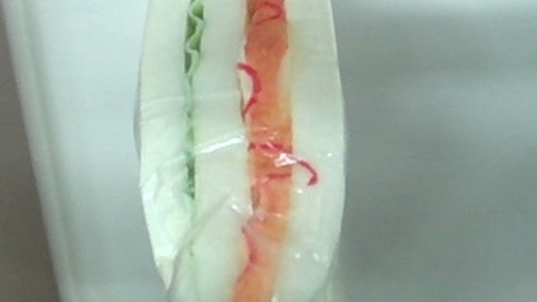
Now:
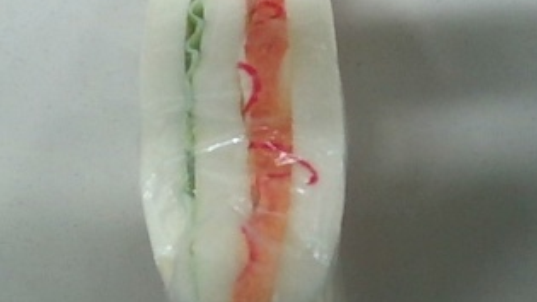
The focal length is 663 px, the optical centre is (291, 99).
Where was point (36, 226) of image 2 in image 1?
hidden
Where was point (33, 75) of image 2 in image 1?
hidden
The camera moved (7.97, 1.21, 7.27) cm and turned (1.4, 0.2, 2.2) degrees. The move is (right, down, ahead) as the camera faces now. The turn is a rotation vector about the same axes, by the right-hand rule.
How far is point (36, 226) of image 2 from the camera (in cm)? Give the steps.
Match in image 1: hidden, so can't triangulate
Depth by eye ≈ 25.2 cm
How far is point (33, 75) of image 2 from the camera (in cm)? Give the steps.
Match in image 1: hidden, so can't triangulate
Depth by eye ≈ 23.5 cm
